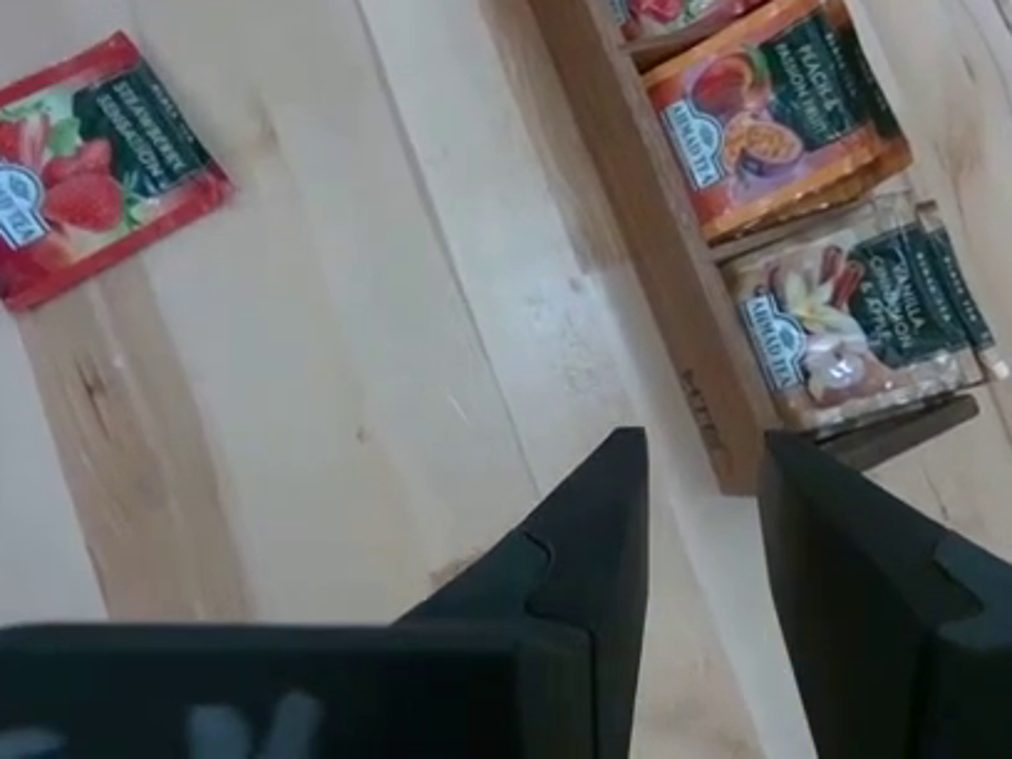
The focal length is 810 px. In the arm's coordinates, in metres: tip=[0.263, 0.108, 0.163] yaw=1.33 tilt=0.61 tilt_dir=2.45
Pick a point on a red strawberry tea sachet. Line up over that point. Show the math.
Red strawberry tea sachet: pixel (65, 172)
Where the gripper would land: (506, 462)
Error right in the picture: about -0.143 m
Error up in the picture: about 0.088 m
Picture right, in the arm's axes = (cos(yaw), sin(yaw)) = (cos(1.33), sin(1.33)) = (0.238, 0.971)
Picture up, in the arm's axes = (-sin(yaw), cos(yaw)) = (-0.971, 0.238)
Move = error right * picture right + error up * picture up = -0.143 * (0.238, 0.971) + 0.088 * (-0.971, 0.238) = (-0.119, -0.118) m
Goal = tip + move = (0.263, 0.108) + (-0.119, -0.118) = (0.144, -0.010) m
Length of the move = sqrt((-0.119)^2 + (-0.118)^2) = 0.168 m
Lined up before the move (within 0.02 m)? 0.168 >= 0.02, so no
